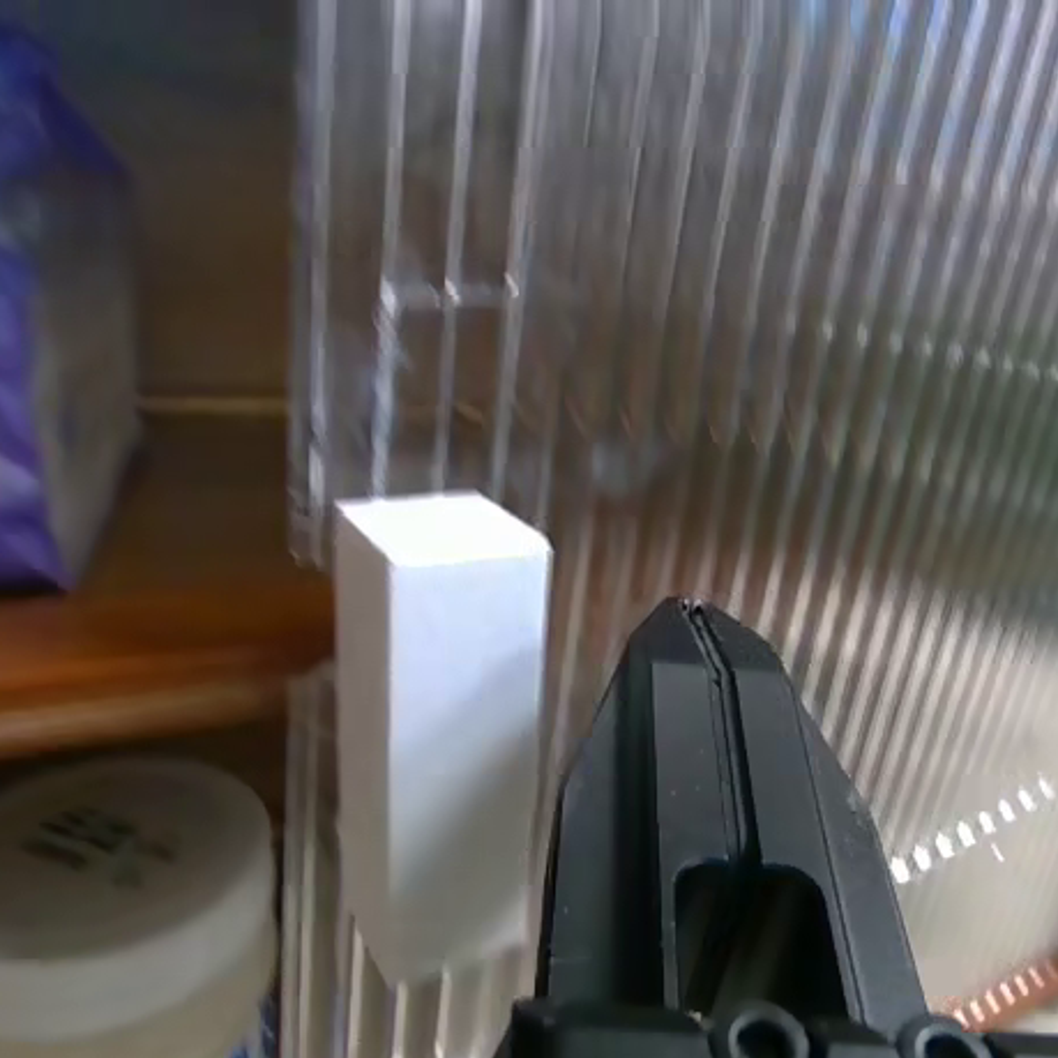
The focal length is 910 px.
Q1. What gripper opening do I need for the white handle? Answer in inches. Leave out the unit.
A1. 0.8

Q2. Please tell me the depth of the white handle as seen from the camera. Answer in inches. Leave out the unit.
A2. 3.4

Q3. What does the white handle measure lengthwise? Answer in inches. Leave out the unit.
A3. 2.0

